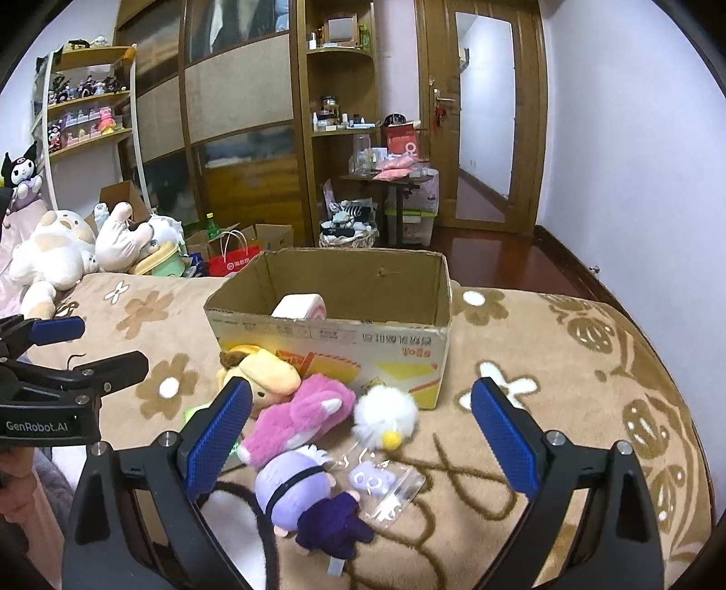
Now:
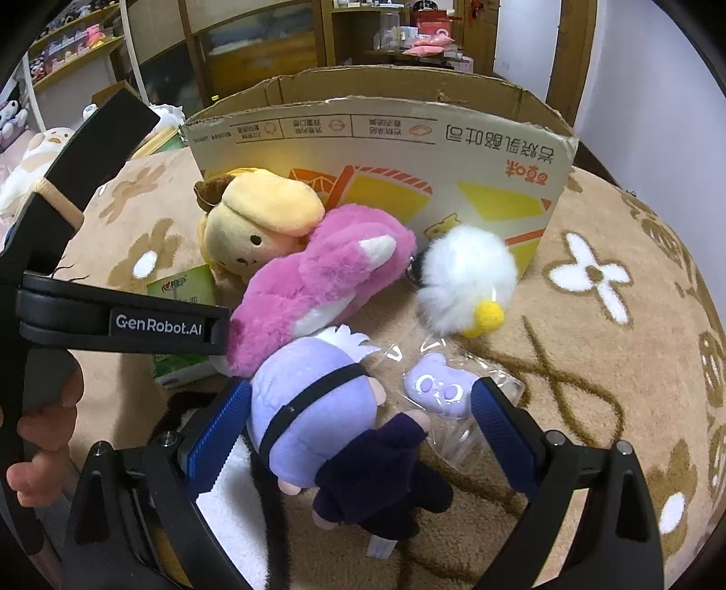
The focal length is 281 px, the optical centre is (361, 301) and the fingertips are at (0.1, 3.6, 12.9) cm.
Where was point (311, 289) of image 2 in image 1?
[296, 424]
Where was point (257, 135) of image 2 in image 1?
[254, 328]
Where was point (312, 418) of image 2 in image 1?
[295, 492]
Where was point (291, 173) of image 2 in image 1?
[277, 351]
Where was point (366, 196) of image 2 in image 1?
[323, 369]
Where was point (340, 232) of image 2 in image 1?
[311, 396]
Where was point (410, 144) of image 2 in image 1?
[343, 343]
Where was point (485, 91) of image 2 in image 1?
[414, 264]
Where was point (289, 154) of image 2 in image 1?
[275, 341]
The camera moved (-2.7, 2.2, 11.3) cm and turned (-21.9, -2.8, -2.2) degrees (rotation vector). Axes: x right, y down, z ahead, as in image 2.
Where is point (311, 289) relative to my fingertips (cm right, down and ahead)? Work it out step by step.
In image 1: (296, 424)
Lens distortion: too large to triangulate
Depth by eye ≈ 12.0 cm
Right of the camera = (x − centre x) × depth ÷ focal length = (311 − 361) × 12.0 ÷ 281 = -2.1 cm
Down from the camera = (y − centre y) × depth ÷ focal length = (289 − 301) × 12.0 ÷ 281 = -0.5 cm
From the fingertips = (right, down, depth) − fingertips = (-2.1, -0.5, 12.0) − (0.1, 3.6, 12.9) = (-2.2, -4.1, -0.9) cm
Between the fingers? no
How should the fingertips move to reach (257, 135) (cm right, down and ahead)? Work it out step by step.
In image 1: (254, 328)
Lens distortion: too large to triangulate
Depth by eye ≈ 13.3 cm
Right of the camera ≈ -6.0 cm
Down from the camera ≈ -9.6 cm
From the fingertips = (right, down, depth) − fingertips = (-6.0, -9.6, 13.3) − (0.1, 3.6, 12.9) = (-6.1, -13.2, 0.4) cm
Between the fingers? no
